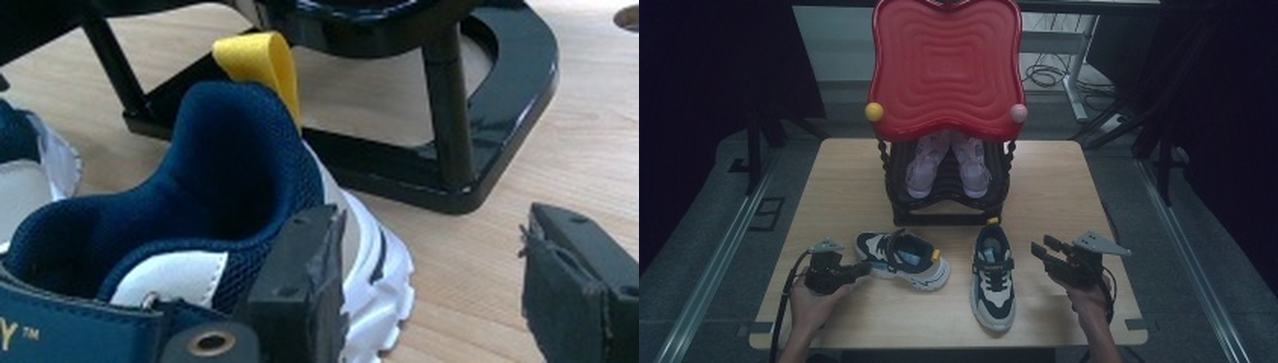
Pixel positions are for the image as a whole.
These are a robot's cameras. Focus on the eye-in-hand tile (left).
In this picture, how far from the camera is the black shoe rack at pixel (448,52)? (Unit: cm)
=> approx. 21.9 centimeters
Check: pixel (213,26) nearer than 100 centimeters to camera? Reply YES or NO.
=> YES
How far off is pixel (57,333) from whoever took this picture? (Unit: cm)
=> approx. 12.7 centimeters
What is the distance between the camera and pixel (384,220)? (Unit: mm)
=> approx. 271 millimeters
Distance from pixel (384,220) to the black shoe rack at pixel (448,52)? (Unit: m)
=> approx. 0.090 meters
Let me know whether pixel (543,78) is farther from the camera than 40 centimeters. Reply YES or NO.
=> NO
